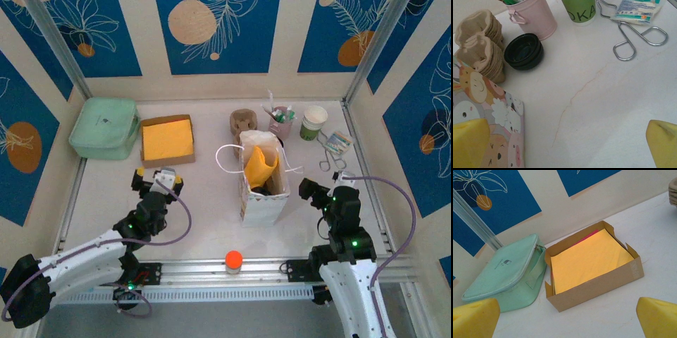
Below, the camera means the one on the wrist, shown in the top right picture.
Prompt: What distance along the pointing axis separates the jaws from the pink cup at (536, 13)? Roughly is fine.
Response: 0.31 metres

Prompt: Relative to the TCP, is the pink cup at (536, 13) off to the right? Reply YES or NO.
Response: NO

